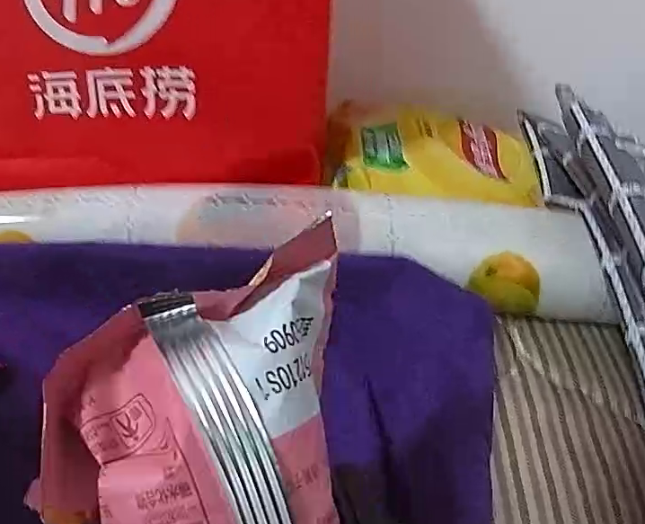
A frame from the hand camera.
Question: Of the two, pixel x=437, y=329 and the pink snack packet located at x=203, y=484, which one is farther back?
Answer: Pixel x=437, y=329

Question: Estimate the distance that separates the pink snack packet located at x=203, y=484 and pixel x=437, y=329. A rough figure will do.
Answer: 0.17 meters

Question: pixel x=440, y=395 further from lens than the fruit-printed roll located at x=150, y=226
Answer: No

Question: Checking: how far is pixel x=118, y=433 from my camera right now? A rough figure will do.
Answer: 0.08 meters

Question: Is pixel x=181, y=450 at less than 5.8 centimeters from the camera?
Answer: No

